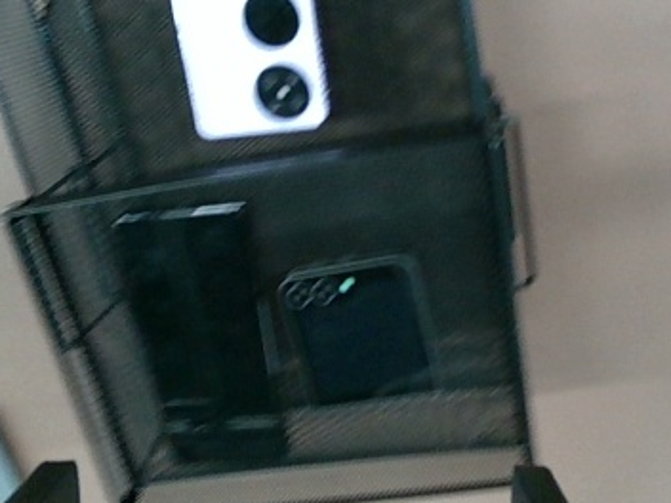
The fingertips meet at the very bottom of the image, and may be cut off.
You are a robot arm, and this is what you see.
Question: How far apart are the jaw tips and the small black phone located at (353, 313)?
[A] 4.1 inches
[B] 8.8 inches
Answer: B

